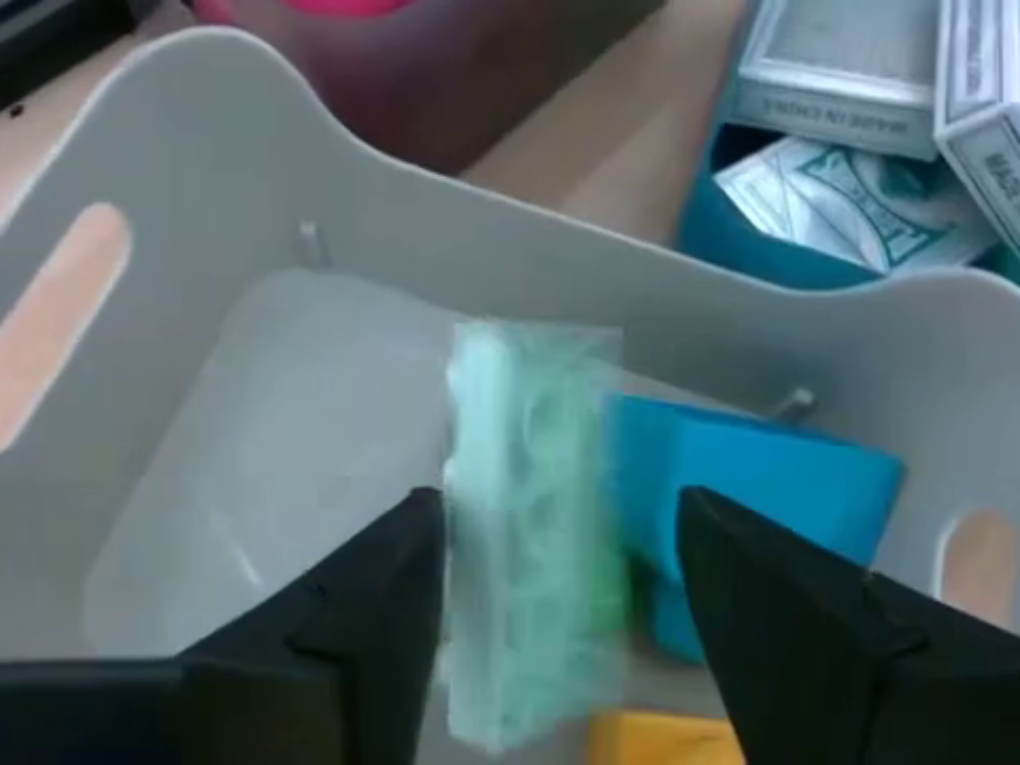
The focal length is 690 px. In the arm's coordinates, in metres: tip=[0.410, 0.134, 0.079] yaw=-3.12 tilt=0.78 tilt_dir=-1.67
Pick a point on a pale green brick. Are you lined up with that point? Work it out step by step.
Pale green brick: at (530, 530)
Spot straight below the gripper: (555, 509)
Error right in the picture ≈ -0.004 m
Error up in the picture ≈ -0.003 m
Picture right, in the arm's axes = (cos(yaw), sin(yaw)) = (cos(-3.12), sin(-3.12)) = (-1.000, -0.022)
Picture up, in the arm's axes = (-sin(yaw), cos(yaw)) = (0.022, -1.000)
Move = error right · picture right + error up · picture up = -0.004 · (-1.000, -0.022) + (-0.003) · (0.022, -1.000) = (0.004, 0.003) m
Goal = tip + move = (0.410, 0.134) + (0.004, 0.003) = (0.414, 0.137) m
Length of the move = √(0.004² + 0.003²) = 0.005 m
Lined up (within 0.02 m)? 0.005 < 0.02, so yes
